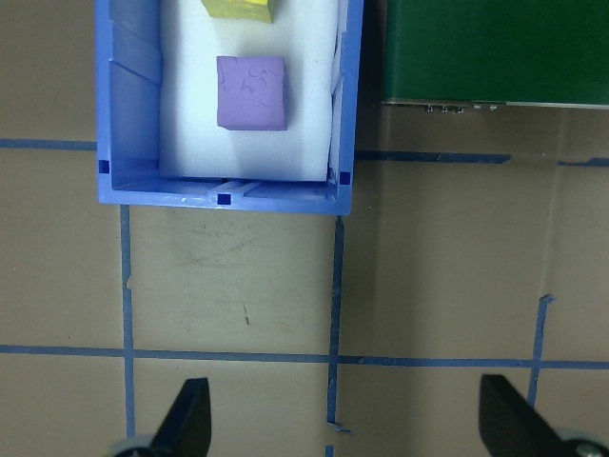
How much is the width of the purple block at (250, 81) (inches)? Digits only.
2.1
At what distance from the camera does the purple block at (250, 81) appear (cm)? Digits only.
35.0
